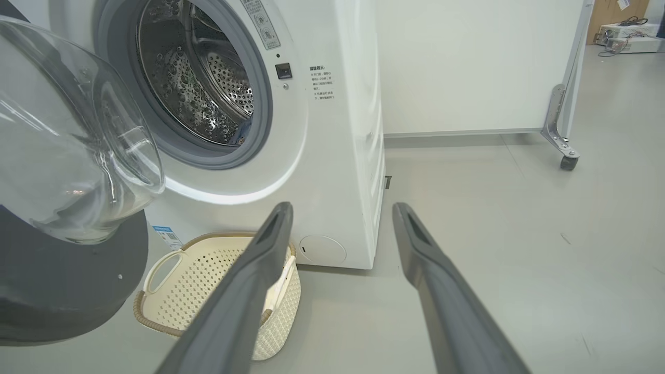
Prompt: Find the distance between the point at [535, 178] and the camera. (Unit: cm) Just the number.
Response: 75.9

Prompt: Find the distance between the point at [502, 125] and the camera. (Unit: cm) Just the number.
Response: 88.4

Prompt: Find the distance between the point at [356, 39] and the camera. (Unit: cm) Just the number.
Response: 38.2

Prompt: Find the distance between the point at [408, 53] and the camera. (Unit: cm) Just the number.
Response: 82.5

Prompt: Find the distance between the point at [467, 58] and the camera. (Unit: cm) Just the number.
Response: 79.7

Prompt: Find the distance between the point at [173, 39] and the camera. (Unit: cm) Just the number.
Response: 55.6

